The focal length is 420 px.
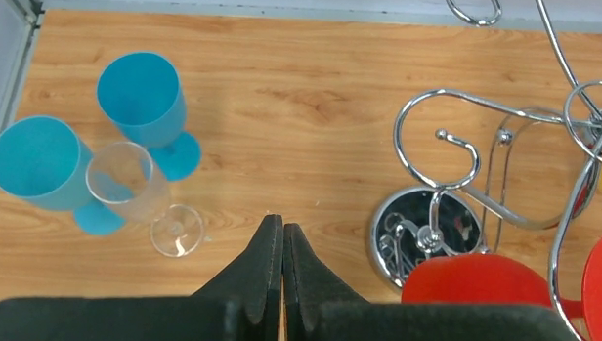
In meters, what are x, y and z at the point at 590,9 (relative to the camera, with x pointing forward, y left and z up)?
(0.667, -0.446, 0.248)

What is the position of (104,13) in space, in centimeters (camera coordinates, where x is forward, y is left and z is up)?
(63.7, 30.3, 24.1)

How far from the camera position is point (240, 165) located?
1.827ft

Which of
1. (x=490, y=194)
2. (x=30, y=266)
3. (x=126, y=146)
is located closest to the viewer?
(x=126, y=146)

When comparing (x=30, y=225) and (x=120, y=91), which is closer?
(x=120, y=91)

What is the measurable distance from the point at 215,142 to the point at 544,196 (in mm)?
442

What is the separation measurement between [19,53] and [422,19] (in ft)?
2.057

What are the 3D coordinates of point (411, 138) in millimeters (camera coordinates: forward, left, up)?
(585, -151, 44)

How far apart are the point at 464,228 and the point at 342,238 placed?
149 mm

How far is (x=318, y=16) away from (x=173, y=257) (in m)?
0.420

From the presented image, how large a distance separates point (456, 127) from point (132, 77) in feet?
1.395

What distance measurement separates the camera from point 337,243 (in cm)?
52.6

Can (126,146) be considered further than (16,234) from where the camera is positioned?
No

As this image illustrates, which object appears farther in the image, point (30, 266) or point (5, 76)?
point (5, 76)

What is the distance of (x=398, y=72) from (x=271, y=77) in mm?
185

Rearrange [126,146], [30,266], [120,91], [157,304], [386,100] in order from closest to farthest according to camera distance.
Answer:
1. [157,304]
2. [126,146]
3. [120,91]
4. [30,266]
5. [386,100]

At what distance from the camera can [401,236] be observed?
512 mm

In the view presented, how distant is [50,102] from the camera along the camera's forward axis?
0.578m

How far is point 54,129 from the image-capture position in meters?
0.399

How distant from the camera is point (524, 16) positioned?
67.8cm

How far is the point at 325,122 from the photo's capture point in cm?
58.7

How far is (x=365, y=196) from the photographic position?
21.66 inches

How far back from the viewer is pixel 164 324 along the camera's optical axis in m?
0.033
